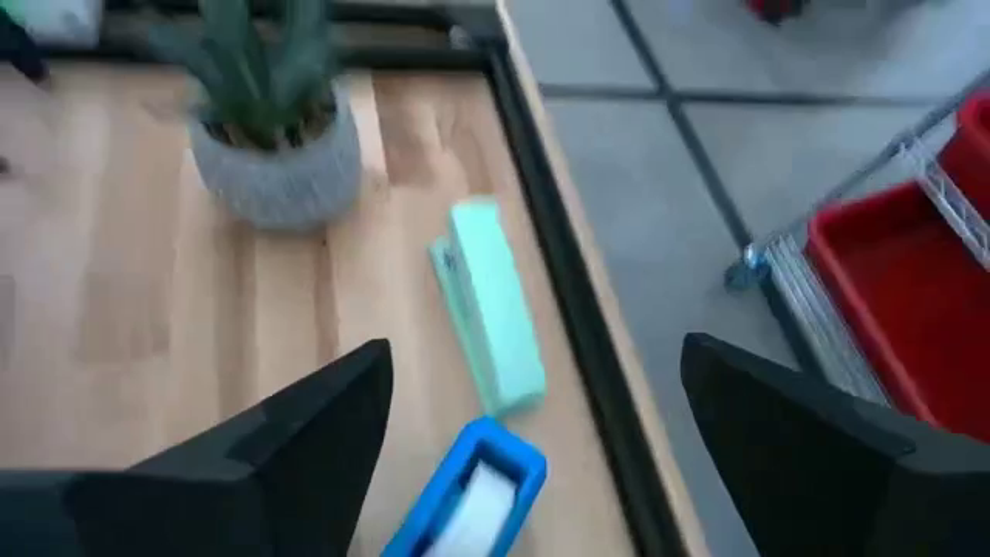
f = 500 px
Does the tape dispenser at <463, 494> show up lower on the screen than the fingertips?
yes

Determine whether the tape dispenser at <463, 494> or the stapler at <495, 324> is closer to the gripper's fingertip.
the tape dispenser

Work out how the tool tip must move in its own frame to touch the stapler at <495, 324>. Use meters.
left by 0.010 m, down by 0.066 m, forward by 0.158 m

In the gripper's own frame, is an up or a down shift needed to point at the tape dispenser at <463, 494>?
down

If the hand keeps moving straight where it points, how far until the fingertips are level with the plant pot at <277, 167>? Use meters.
0.192 m

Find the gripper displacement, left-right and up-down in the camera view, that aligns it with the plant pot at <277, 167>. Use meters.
left by 0.134 m, up by 0.015 m

